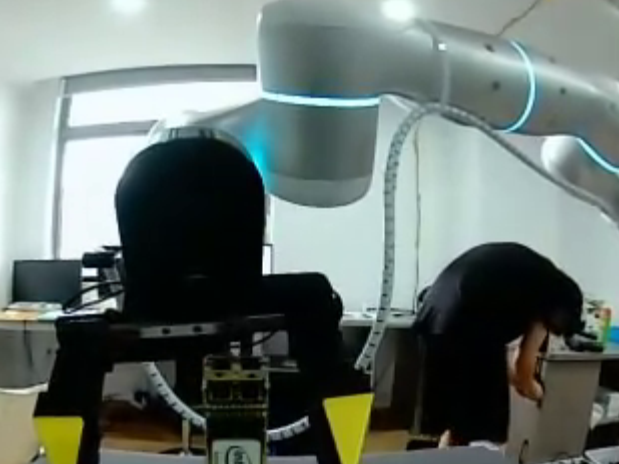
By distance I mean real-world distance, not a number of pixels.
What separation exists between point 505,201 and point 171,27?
2580 mm

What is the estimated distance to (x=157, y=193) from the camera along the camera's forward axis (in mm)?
172

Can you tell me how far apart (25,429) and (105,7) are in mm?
2315

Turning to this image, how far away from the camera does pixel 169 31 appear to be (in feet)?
8.211

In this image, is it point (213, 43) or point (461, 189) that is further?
point (461, 189)

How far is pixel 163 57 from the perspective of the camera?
2873 mm

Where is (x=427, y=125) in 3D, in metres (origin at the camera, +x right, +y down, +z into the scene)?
(0.920, -0.853, 3.120)

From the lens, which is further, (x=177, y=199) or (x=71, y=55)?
(x=71, y=55)

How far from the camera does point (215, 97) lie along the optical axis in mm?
3157

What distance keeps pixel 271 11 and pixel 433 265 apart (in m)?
2.889

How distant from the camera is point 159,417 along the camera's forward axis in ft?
8.676

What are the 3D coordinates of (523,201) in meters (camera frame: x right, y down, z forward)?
(1.633, -0.316, 2.933)

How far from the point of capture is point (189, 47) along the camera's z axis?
2760 millimetres

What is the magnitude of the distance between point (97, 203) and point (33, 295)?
877 millimetres

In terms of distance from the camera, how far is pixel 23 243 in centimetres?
281.1

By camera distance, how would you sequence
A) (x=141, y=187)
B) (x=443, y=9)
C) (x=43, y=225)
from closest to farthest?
(x=141, y=187), (x=443, y=9), (x=43, y=225)

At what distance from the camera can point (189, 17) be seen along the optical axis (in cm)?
235.2

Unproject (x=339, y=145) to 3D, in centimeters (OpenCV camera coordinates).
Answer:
(2.4, -6.8, 32.2)

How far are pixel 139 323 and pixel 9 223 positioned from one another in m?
3.336

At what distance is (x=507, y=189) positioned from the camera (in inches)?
115.71

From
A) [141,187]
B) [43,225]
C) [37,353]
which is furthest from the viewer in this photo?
[43,225]

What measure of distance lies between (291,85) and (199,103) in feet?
10.163

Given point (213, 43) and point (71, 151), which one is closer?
point (213, 43)
